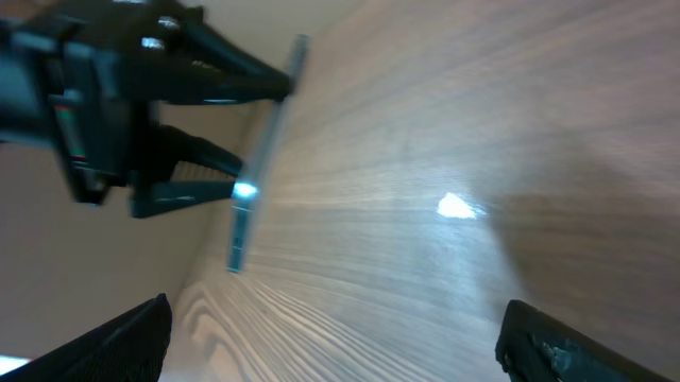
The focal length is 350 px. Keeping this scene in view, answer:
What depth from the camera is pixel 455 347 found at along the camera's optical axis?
238 millimetres

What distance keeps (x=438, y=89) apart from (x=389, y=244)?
0.552ft

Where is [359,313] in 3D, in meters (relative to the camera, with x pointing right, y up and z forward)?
(0.022, -0.116, 0.324)

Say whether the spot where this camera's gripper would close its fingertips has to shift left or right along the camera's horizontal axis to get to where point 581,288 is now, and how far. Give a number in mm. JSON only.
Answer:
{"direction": "right", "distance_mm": 139}

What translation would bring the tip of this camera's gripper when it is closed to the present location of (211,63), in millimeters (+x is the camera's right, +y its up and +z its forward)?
(-61, 98, 75)

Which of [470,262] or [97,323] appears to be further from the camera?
[97,323]

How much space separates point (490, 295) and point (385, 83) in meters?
0.302

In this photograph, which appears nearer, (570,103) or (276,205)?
(570,103)

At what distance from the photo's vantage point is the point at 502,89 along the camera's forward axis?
11.46 inches

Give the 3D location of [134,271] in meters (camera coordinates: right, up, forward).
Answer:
(-0.445, -0.178, 0.753)

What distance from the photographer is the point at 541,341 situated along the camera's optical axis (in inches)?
3.04

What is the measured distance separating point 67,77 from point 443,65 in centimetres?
33.0

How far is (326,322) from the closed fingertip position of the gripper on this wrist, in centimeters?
28.2

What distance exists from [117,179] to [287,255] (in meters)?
0.308

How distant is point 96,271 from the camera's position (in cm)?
71.7

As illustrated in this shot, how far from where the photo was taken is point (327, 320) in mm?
357

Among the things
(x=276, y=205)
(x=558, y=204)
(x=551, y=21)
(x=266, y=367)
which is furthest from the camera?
(x=276, y=205)

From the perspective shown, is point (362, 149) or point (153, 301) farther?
point (362, 149)

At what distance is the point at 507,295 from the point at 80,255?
0.803 m

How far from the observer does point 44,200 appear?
26.83 inches

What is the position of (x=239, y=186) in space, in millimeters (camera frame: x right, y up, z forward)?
(-37, 2, 133)

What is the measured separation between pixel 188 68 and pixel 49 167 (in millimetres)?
756

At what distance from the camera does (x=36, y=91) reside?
135 mm

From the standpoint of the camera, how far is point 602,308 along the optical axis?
0.182m

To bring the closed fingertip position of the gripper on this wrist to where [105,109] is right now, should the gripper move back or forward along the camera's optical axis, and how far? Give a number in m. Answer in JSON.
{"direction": "forward", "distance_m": 0.050}

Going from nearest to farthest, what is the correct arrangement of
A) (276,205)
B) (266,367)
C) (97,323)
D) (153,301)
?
(153,301)
(266,367)
(276,205)
(97,323)

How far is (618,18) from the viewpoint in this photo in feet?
0.766
